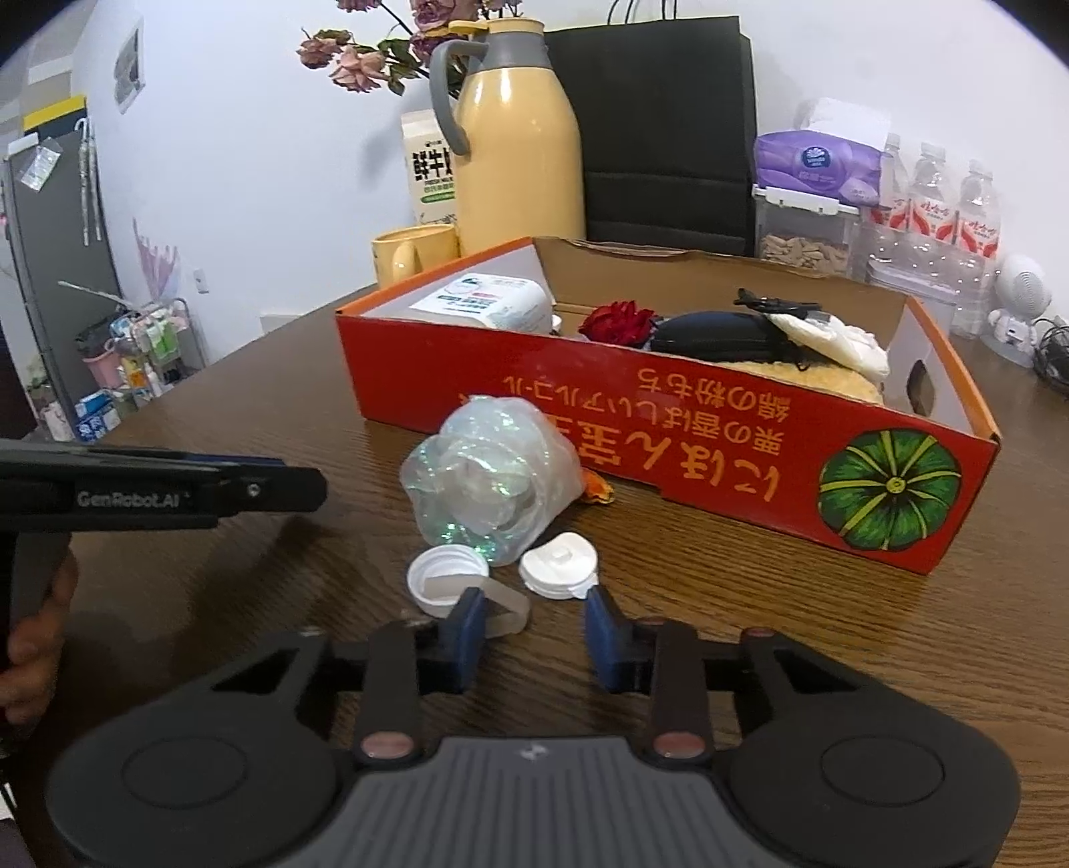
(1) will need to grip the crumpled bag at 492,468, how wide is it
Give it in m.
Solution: about 0.067 m
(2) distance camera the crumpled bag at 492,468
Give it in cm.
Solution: about 16.5 cm
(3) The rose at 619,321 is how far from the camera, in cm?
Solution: about 28.9 cm
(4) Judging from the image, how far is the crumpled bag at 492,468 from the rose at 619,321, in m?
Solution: about 0.168 m
